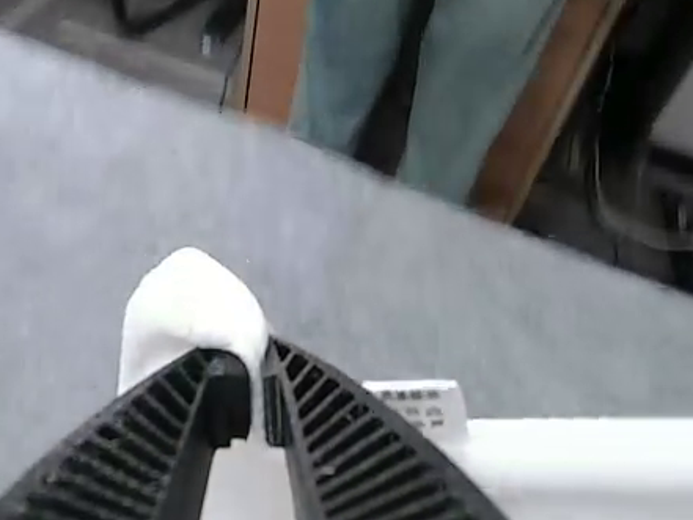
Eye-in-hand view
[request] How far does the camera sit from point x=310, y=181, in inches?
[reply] ~18.2 inches
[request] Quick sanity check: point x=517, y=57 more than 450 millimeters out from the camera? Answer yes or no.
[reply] yes
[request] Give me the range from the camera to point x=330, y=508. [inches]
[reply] ~3.5 inches
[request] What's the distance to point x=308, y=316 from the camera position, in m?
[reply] ~0.388 meters
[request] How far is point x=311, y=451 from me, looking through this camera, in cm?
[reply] ~9.7 centimeters
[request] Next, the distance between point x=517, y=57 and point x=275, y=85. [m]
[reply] ~0.480 meters
